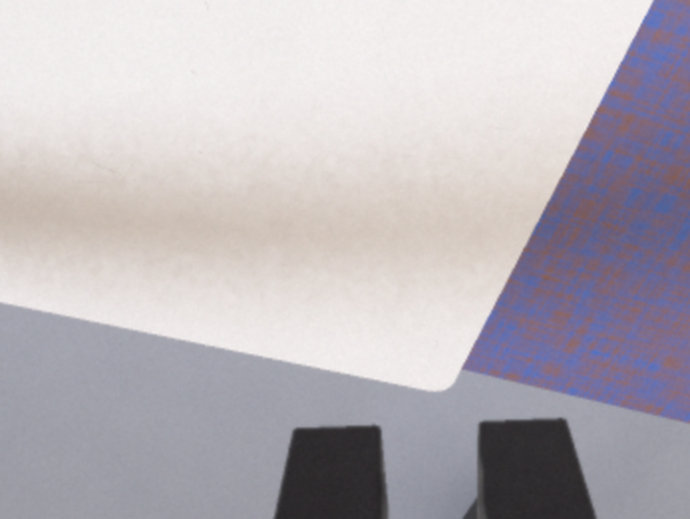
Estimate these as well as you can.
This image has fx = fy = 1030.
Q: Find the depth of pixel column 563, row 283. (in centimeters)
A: Pixel column 563, row 283 sits about 44.4 cm away.
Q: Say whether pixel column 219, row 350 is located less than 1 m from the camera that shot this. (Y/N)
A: N
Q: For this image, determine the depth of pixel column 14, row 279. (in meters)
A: I'd estimate 0.457 m.
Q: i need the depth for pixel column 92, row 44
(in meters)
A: It's 0.374 m away.
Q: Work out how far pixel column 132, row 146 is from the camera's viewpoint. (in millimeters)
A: Depth: 404 mm.
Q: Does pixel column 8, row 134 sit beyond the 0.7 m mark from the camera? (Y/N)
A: N
